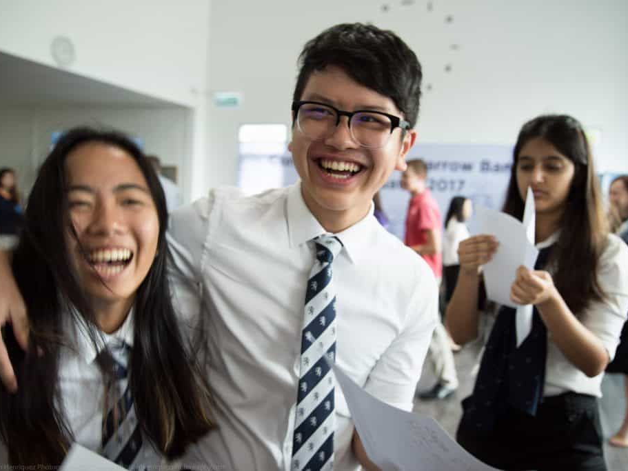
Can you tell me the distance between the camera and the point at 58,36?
515 cm

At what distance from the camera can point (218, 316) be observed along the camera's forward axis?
105cm

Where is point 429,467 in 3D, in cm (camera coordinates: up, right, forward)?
(-34, 17, 70)

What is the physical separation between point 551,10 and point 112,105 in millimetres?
6010

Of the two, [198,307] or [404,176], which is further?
[404,176]

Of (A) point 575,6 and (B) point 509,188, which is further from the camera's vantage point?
(A) point 575,6

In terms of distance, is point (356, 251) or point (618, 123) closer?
point (356, 251)

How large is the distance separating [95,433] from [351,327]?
1.78 ft

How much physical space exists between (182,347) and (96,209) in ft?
1.07

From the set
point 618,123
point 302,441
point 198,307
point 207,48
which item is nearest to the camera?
point 302,441

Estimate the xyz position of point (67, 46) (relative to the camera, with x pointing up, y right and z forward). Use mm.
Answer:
(2027, -2641, 5251)

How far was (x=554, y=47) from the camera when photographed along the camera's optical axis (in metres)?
5.62

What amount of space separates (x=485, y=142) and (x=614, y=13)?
196 cm

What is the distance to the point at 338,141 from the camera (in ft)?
2.96

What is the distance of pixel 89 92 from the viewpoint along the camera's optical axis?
6.42m

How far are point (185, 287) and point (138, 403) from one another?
0.26 metres

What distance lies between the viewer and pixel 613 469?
2.59m

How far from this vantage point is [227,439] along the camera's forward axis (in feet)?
3.34

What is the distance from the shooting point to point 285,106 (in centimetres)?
670

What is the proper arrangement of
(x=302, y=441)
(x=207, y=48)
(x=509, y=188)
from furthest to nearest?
(x=207, y=48)
(x=509, y=188)
(x=302, y=441)

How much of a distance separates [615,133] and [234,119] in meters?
4.88

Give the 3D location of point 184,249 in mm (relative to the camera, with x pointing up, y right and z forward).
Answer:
(-32, -288, 1084)

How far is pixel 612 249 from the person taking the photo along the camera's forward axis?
1.23 metres
